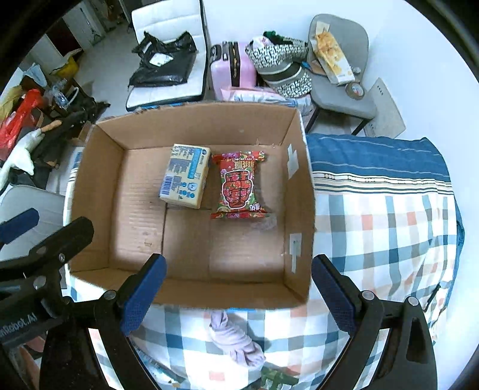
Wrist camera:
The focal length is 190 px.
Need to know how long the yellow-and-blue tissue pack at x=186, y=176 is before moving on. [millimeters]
Maybe 95 millimeters.
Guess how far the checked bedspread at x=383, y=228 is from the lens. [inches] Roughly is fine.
Maybe 11 inches.
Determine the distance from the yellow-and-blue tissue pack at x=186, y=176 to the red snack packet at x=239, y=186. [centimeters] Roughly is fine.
8 centimeters
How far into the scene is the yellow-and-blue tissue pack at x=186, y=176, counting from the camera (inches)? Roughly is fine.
Roughly 10 inches.
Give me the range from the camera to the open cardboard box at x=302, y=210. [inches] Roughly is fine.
The depth is 9 inches.
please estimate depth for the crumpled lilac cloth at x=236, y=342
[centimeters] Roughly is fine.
About 22 centimeters.
